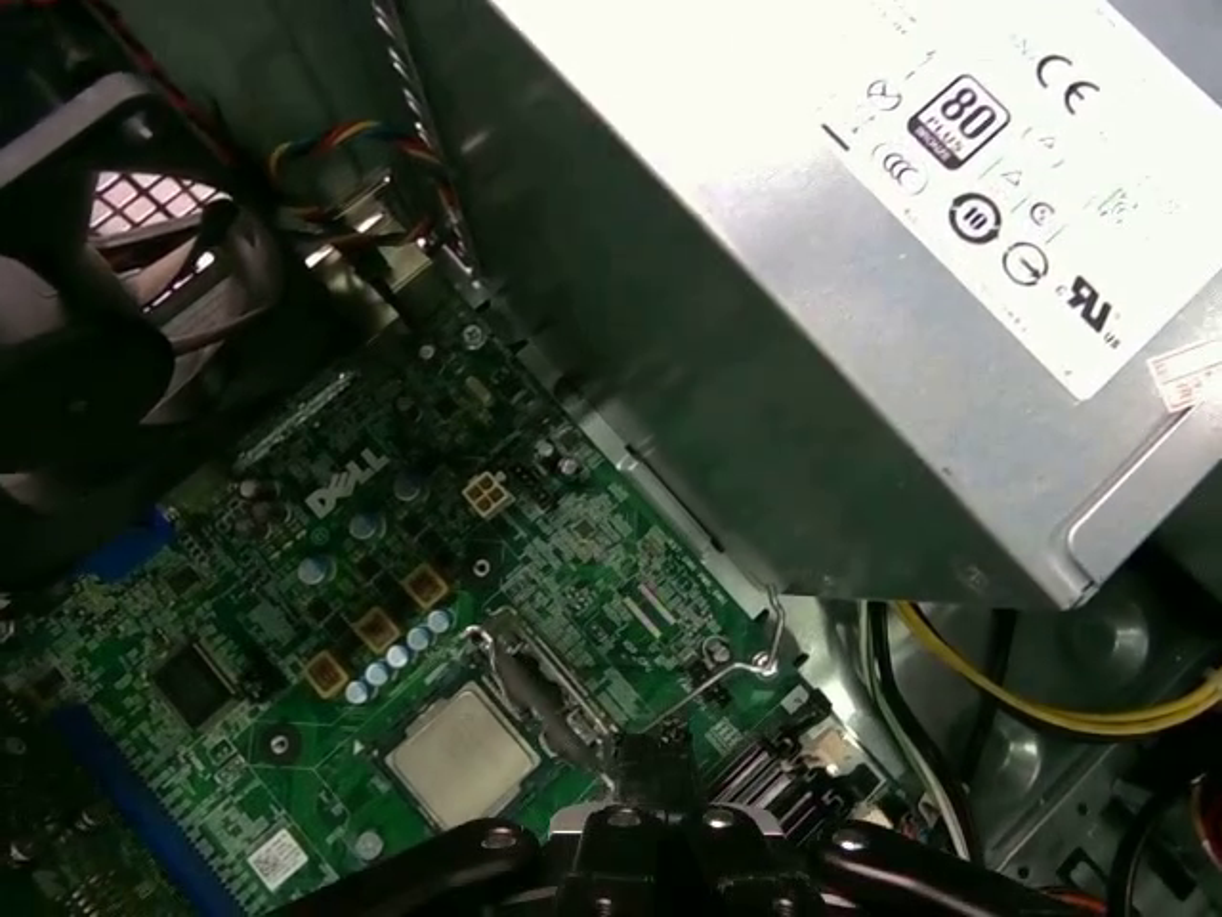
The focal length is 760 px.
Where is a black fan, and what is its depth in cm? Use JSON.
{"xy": [96, 287], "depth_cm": 12.4}
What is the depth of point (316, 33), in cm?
14.4
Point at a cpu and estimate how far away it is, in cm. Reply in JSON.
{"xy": [461, 751], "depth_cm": 21.0}
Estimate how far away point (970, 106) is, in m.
0.095
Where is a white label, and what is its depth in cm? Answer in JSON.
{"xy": [1016, 201], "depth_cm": 9.3}
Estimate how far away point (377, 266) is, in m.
0.206
